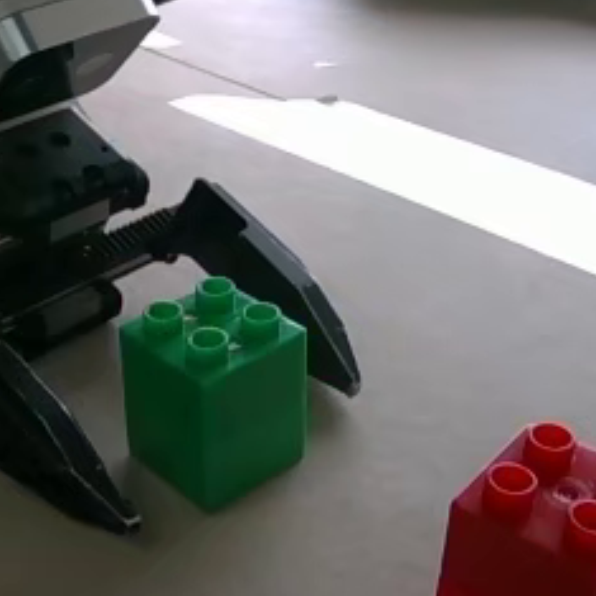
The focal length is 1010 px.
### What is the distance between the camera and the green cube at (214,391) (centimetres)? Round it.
22 centimetres

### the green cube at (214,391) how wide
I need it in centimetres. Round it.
4 centimetres

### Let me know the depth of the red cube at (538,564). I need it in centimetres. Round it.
18 centimetres

